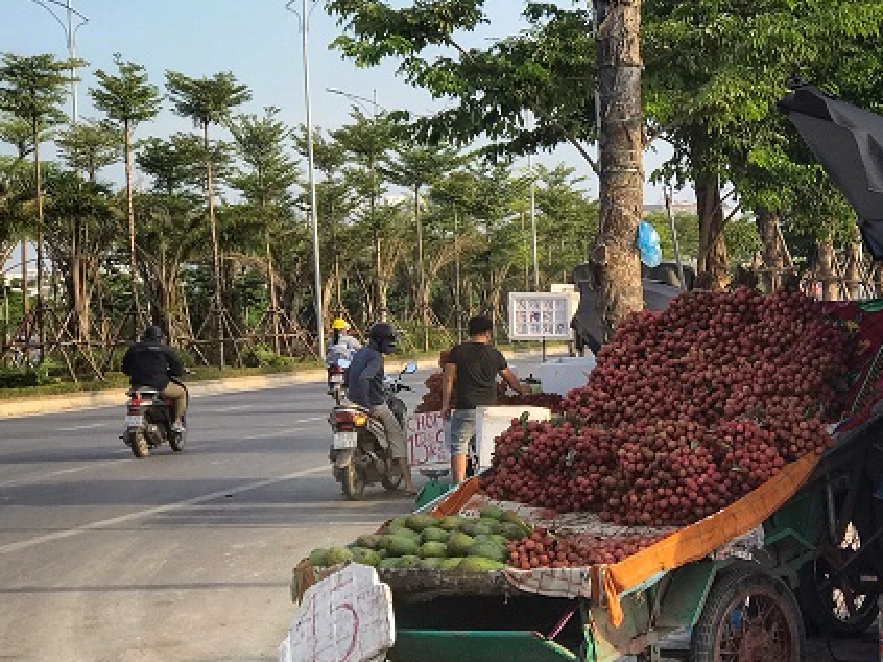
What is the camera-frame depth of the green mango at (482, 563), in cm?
636.5
